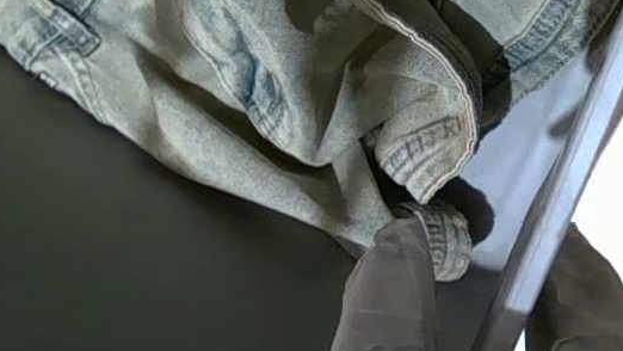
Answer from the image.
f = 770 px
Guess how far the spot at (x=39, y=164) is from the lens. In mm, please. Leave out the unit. 346
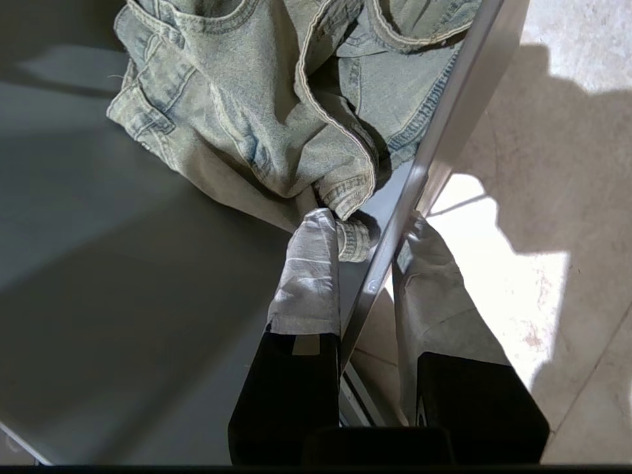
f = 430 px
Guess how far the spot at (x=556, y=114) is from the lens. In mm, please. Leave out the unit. 463
